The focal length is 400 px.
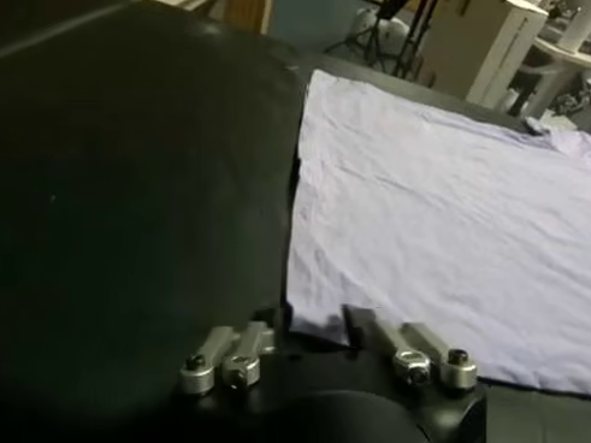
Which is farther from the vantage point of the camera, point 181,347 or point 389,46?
point 389,46

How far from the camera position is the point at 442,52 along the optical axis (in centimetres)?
158.5

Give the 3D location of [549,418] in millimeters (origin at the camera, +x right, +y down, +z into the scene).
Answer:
(150, 116, 229)

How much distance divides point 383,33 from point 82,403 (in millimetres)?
3726

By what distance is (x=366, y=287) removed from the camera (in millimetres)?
267

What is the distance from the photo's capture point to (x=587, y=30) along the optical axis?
121.1 centimetres

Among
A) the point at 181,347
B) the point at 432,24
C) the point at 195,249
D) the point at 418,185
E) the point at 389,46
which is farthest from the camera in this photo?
the point at 389,46

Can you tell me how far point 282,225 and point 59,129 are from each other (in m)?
0.193

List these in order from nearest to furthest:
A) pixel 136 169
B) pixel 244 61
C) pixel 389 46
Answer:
pixel 136 169
pixel 244 61
pixel 389 46

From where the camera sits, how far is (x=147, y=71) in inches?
16.57

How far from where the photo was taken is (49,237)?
0.233 metres

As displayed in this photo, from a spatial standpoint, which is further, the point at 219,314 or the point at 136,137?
the point at 136,137

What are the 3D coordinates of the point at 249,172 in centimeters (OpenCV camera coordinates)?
(-3.8, -4.1, 33.2)

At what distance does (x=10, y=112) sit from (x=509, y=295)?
0.414 meters

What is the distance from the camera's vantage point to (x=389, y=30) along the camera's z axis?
11.021 feet

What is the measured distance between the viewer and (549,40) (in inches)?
52.34

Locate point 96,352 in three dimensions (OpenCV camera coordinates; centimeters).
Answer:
(-9.7, 6.3, 19.2)

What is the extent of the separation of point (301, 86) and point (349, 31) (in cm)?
364.7

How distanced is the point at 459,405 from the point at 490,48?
132.0cm

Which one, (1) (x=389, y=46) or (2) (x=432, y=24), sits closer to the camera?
(2) (x=432, y=24)

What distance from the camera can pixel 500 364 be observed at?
247mm

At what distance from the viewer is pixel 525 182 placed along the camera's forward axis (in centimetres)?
45.3

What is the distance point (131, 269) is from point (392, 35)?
3659 mm
